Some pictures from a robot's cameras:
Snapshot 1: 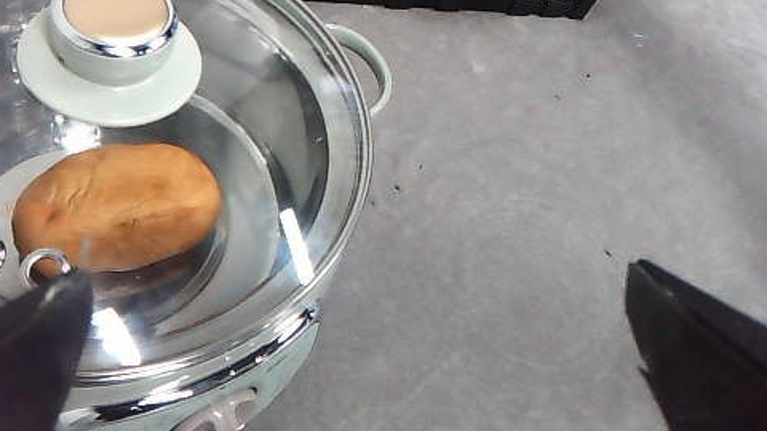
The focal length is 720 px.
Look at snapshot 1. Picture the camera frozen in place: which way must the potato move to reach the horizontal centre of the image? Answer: Right
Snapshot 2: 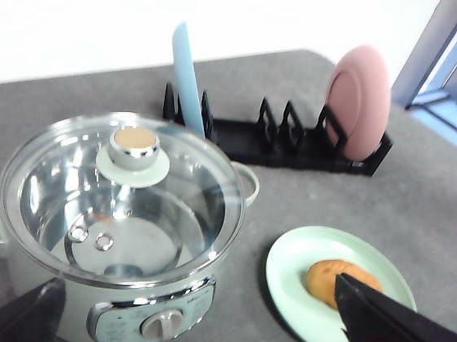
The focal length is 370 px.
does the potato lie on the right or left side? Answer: Right
